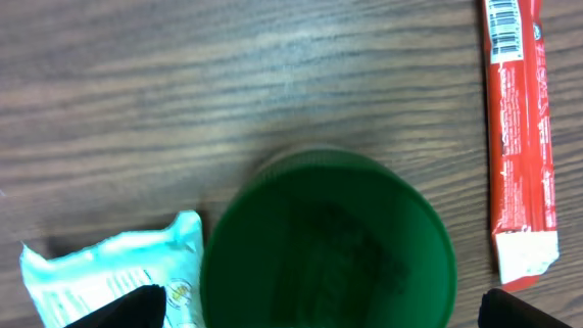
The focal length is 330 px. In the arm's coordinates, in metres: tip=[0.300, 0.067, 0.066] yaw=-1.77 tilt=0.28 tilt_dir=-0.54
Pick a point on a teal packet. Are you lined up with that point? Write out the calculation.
Teal packet: at (76, 282)
Spot straight below the gripper: (323, 304)
Gap right in the picture ≈ -0.100 m
Gap up in the picture ≈ -0.014 m (measured in the arm's xy plane; from this camera angle, the point appears above the landing spot)
Picture right, in the arm's axes = (cos(yaw), sin(yaw)) = (cos(-1.77), sin(-1.77)) = (-0.198, -0.980)
Picture up, in the arm's axes = (-sin(yaw), cos(yaw)) = (0.980, -0.198)
Move = gap right × picture right + gap up × picture up = -0.100 × (-0.198, -0.980) + (-0.014) × (0.980, -0.198) = (0.006, 0.101) m
Goal = tip + move = (0.300, 0.067) + (0.006, 0.101) = (0.306, 0.168) m
Distance to move = √(0.006² + 0.101²) = 0.101 m
Lined up (within 0.02 m)? 0.101 ≥ 0.02, so no
